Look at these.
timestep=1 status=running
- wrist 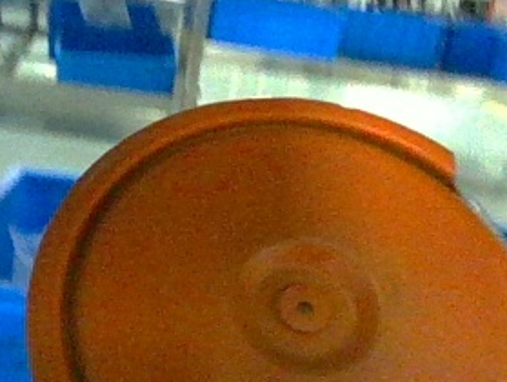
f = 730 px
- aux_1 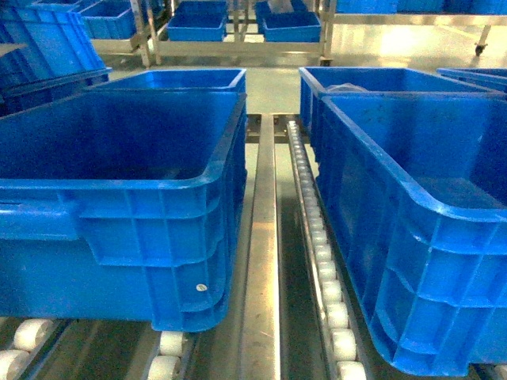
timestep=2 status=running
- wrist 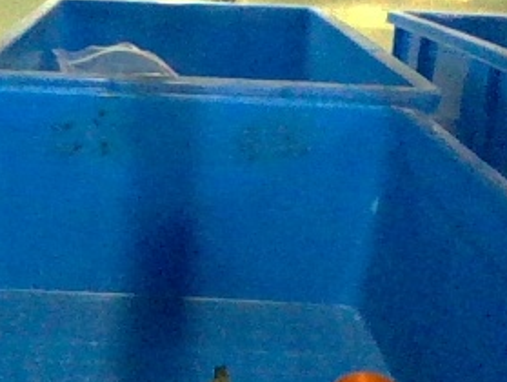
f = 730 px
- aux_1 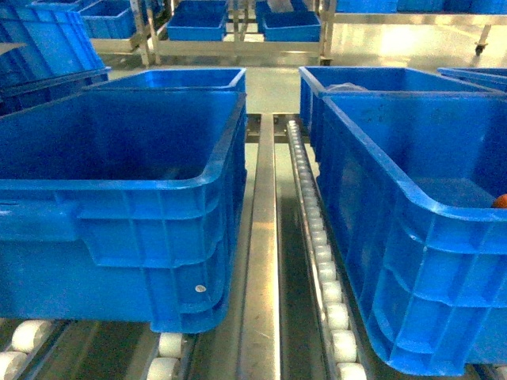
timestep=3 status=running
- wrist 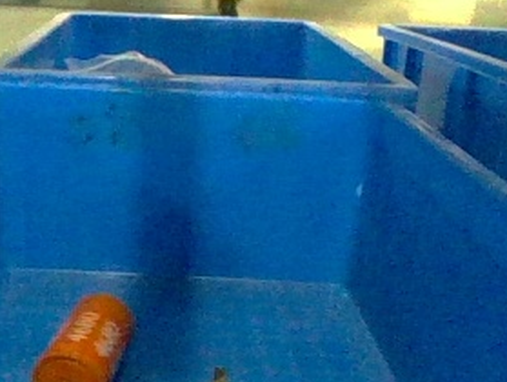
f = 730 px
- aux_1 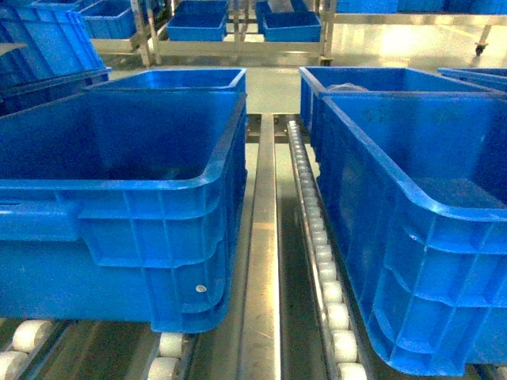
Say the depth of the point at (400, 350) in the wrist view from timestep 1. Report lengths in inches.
2.6
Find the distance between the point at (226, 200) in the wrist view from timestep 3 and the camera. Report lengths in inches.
23.1
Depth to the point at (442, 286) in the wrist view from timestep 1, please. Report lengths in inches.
2.6
